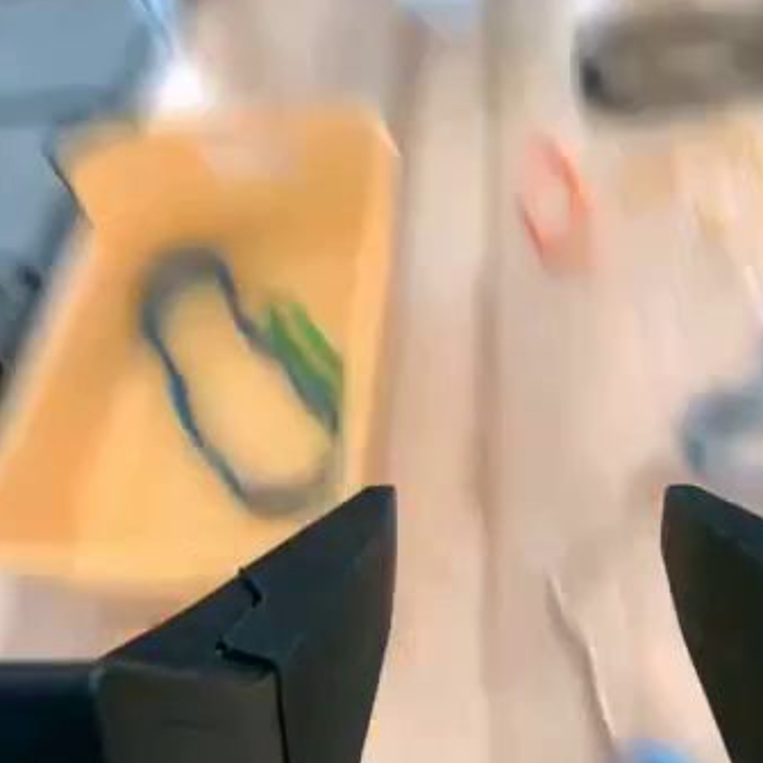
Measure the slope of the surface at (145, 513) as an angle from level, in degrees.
2 degrees
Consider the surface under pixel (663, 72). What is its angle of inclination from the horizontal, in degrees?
1 degree
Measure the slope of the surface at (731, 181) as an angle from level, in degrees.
0 degrees
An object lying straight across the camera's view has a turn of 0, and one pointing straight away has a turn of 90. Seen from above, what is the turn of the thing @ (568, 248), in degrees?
86 degrees
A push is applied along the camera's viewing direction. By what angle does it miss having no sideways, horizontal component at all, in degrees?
36 degrees
